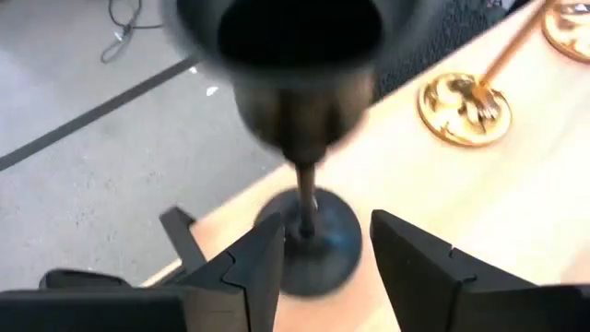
fingertips—the black candle stick holder at 309,235 distance? Measure in metres.
Answer: roughly 0.060 m
